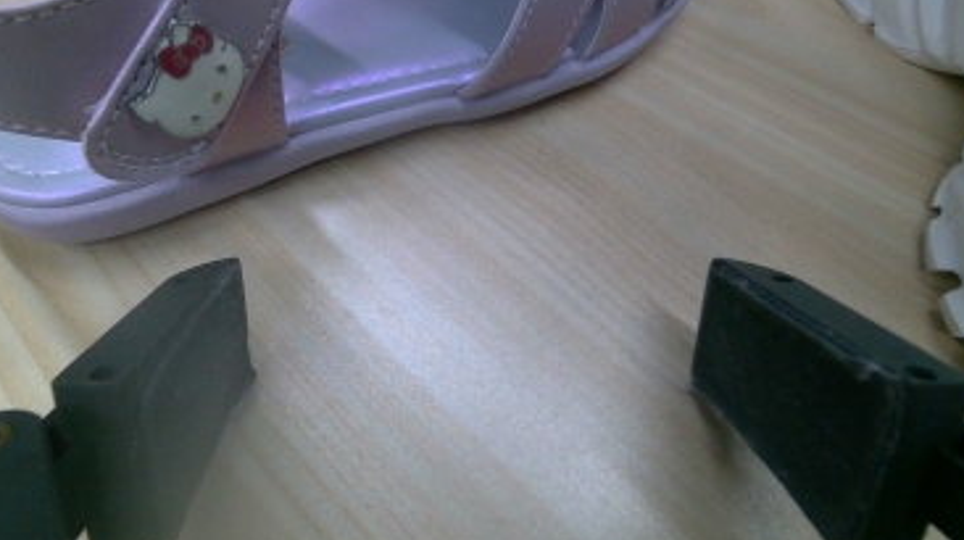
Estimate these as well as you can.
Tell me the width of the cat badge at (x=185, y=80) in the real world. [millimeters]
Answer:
I'd estimate 11 millimeters.
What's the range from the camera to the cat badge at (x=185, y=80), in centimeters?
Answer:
7.7 centimeters, roughly.
